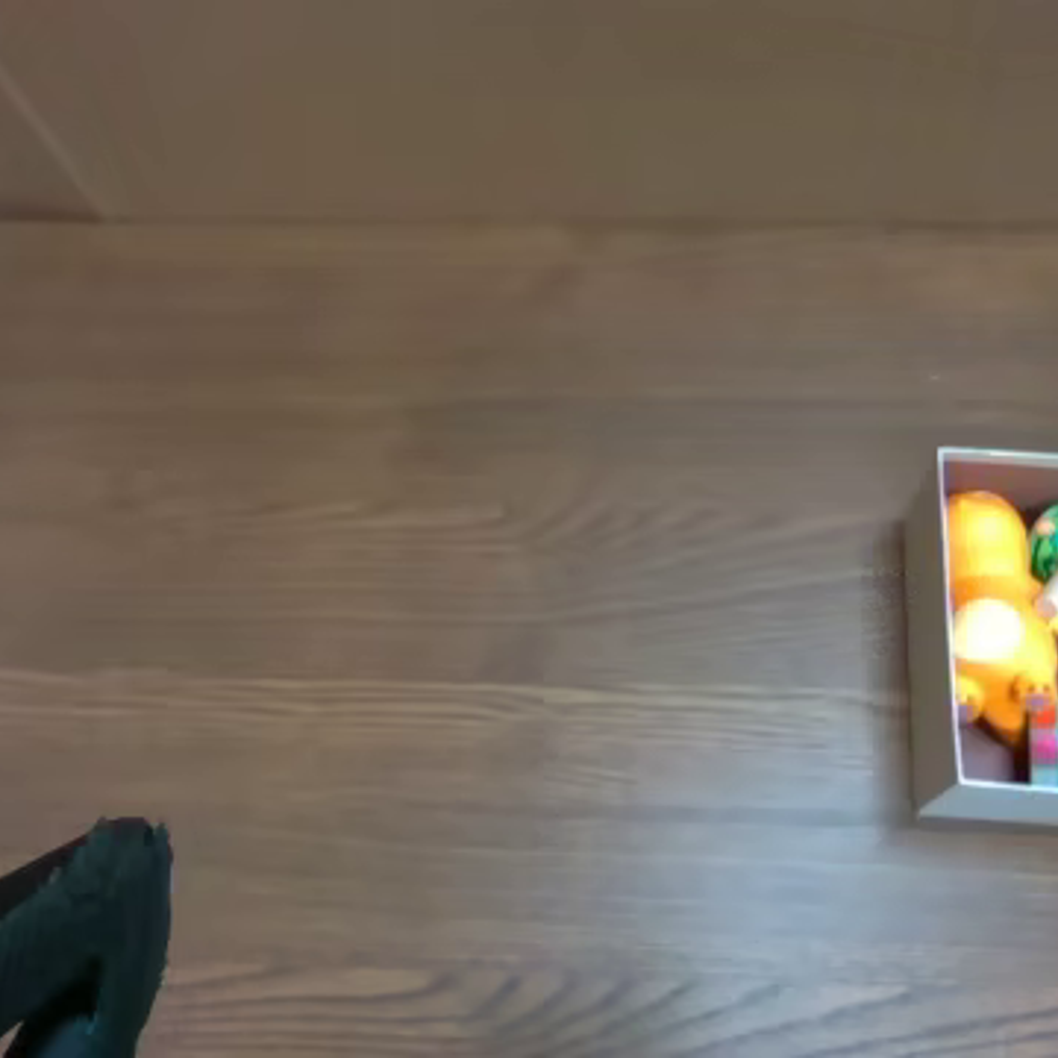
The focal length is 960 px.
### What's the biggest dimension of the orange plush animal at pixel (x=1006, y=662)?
About 14.4 cm

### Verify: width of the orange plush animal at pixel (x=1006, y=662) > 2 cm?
Yes

